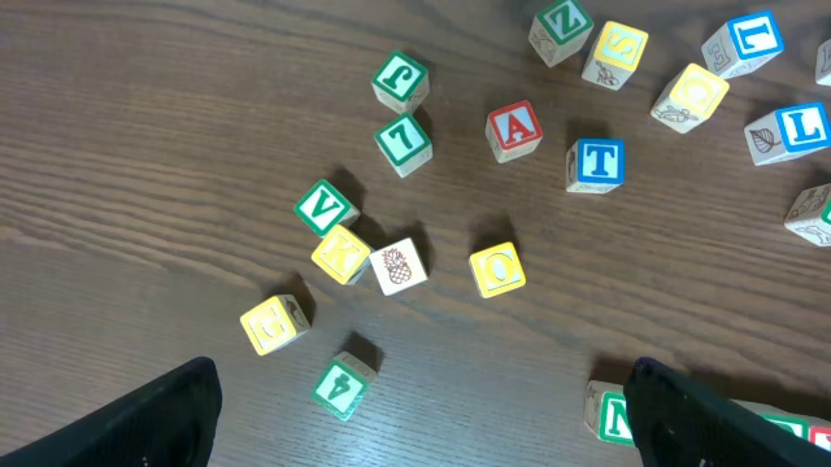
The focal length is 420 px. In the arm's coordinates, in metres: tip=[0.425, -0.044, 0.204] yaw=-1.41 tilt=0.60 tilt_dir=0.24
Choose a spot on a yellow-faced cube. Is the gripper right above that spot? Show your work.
Yellow-faced cube: pixel (495, 263)
Spot straight below the gripper: (431, 323)
Offset right in the picture ≈ 0.042 m
Offset up in the picture ≈ 0.040 m
Picture right, in the arm's axes = (cos(yaw), sin(yaw)) = (cos(-1.41), sin(-1.41)) = (0.160, -0.987)
Picture up, in the arm's axes = (-sin(yaw), cos(yaw)) = (0.987, 0.160)
Move = offset right · picture right + offset up · picture up = 0.042 · (0.160, -0.987) + 0.040 · (0.987, 0.160) = (0.046, -0.035) m
Goal = tip + move = (0.425, -0.044) + (0.046, -0.035) = (0.471, -0.079) m
Distance to move = √(0.046² + (-0.035)²) = 0.058 m
Lined up (within 0.02 m)? 0.058 ≥ 0.02, so no
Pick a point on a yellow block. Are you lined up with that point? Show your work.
Yellow block: pixel (699, 90)
Spot straight below the gripper: (431, 323)
Offset right in the picture ≈ 0.178 m
Offset up in the picture ≈ 0.156 m
Picture right, in the arm's axes = (cos(yaw), sin(yaw)) = (cos(-1.41), sin(-1.41)) = (0.160, -0.987)
Picture up, in the arm's axes = (-sin(yaw), cos(yaw)) = (0.987, 0.160)
Move = offset right · picture right + offset up · picture up = 0.178 · (0.160, -0.987) + 0.156 · (0.987, 0.160) = (0.182, -0.151) m
Goal = tip + move = (0.425, -0.044) + (0.182, -0.151) = (0.607, -0.195) m
Distance to move = √(0.182² + (-0.151)²) = 0.236 m
Lined up (within 0.02 m)? 0.236 ≥ 0.02, so no
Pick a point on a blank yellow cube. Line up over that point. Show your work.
Blank yellow cube: pixel (275, 323)
Spot straight below the gripper: (431, 323)
Offset right in the picture ≈ -0.102 m
Offset up in the picture ≈ -0.001 m
Picture right, in the arm's axes = (cos(yaw), sin(yaw)) = (cos(-1.41), sin(-1.41)) = (0.160, -0.987)
Picture up, in the arm's axes = (-sin(yaw), cos(yaw)) = (0.987, 0.160)
Move = offset right · picture right + offset up · picture up = -0.102 · (0.160, -0.987) + (-0.001) · (0.987, 0.160) = (-0.017, 0.101) m
Goal = tip + move = (0.425, -0.044) + (-0.017, 0.101) = (0.408, 0.057) m
Distance to move = √((-0.017)² + 0.101²) = 0.102 m
Lined up before moving (within 0.02 m)? 0.102 ≥ 0.02, so no
